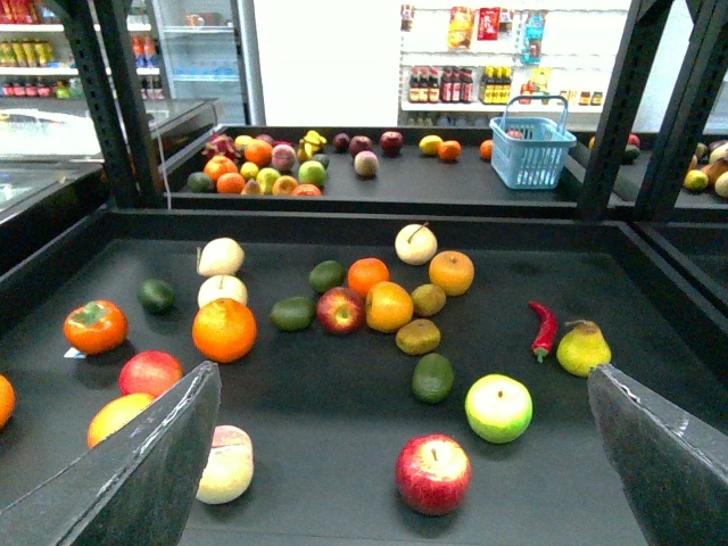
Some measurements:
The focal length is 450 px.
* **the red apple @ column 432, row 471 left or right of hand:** right
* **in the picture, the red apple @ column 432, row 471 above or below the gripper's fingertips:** below
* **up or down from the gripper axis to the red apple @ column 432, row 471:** down
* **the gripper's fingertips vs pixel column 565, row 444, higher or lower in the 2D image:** higher
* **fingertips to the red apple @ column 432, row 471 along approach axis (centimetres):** 24.2
